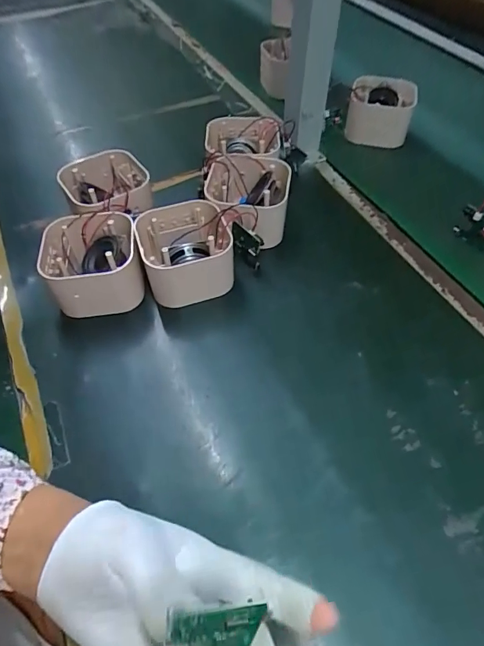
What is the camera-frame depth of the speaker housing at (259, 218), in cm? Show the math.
Opposite edges: (262, 155), (263, 249)
Actual span across the line of sight ≈ 10.5 cm
Apparent span = √((263 − 262)² + (249 − 155)²) = 94 px
Focal length ≈ 440 px
Distance from the camera = focal length × actual span / apparent span = 440 × 10.5 / 94 = 49.1 cm
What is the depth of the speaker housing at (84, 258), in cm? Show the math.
Opposite edges: (36, 268), (142, 268)
Actual span across the line of sight ≈ 10.9 cm
Apparent span = 142 − 36 = 106 px
Distance from the camera = focal length × actual span / apparent span = 440 × 10.9 / 106 = 45.2 cm
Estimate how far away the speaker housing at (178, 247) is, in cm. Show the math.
Opposite edges: (175, 203), (201, 302)
Actual span across the line of sight ≈ 10.5 cm
Apparent span = √((201 − 175)² + (302 − 203)²) = 102 px
Distance from the camera = focal length × actual span / apparent span = 440 × 10.5 / 102 = 45.3 cm
